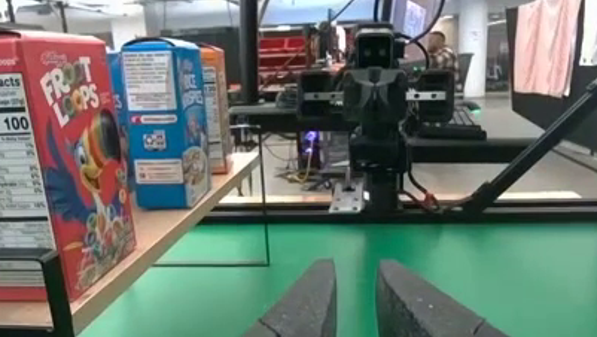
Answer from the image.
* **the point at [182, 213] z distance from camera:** 14.1 inches
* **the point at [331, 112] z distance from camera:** 23.9 inches
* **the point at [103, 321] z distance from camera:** 19.8 inches
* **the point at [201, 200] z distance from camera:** 15.4 inches
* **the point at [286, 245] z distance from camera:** 27.1 inches
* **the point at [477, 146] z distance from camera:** 44.2 inches
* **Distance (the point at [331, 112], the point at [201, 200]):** 10.5 inches
